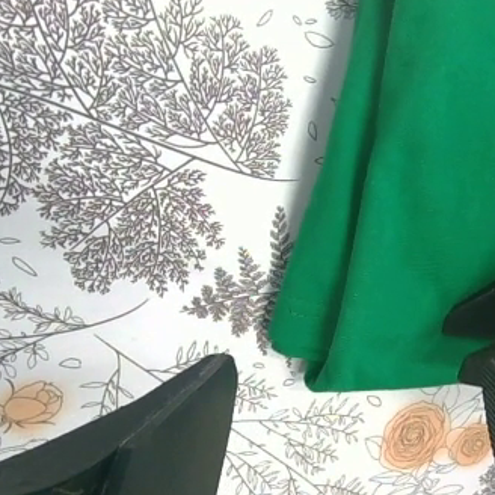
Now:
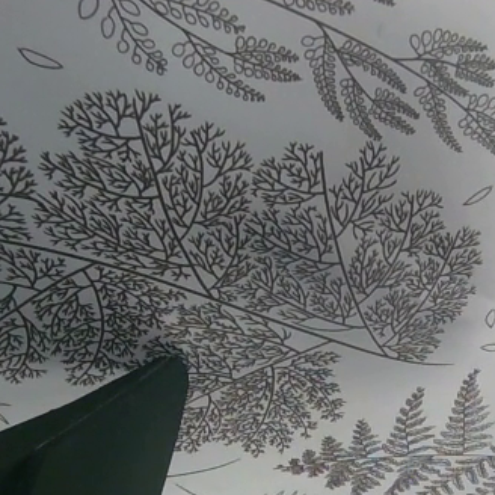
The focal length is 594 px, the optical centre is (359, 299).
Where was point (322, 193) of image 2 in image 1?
[154, 19]
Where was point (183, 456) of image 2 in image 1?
[99, 300]
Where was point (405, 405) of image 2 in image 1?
[273, 227]
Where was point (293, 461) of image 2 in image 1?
[195, 300]
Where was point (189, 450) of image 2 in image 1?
[101, 290]
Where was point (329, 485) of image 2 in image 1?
[235, 331]
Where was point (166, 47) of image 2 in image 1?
out of view
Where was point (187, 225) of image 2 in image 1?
[62, 50]
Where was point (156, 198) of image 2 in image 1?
[36, 26]
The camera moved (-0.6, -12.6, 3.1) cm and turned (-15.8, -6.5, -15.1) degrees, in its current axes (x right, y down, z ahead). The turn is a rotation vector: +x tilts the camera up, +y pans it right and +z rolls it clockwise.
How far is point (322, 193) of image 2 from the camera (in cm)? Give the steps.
Same point in image 1: (154, 19)
Lens distortion: small
Without the rotation = (154, 19) rotated by (15.8, 6.5, 15.1) degrees = (309, -251)
Shift in y = -251 − 193 = -444 px
Pixels from centre = -251 − 299 = -550 px
Depth = (focal length × move down − pixels from centre × move ahead) / shift = (594 × (-12.6) − (-550) × 3.1) / (-444) = (-7484.4 − (-1705)) / (-444) = -5779.4 / (-444) = 13.0 cm
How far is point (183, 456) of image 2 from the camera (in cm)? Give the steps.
Same point in image 1: (99, 300)
Lens distortion: small
Without the rotation = (99, 300) rotated by (15.8, 6.5, 15.1) degrees = (194, 76)
Shift in y = 76 − 456 = -380 px
Pixels from centre = 76 − 299 = -223 px
Depth = (focal length × move down − pixels from centre × move ahead) / shift = (594 × (-12.6) − (-223) × 3.1) / (-380) = (-7484.4 − (-691.3)) / (-380) = -6793.1 / (-380) = 17.9 cm
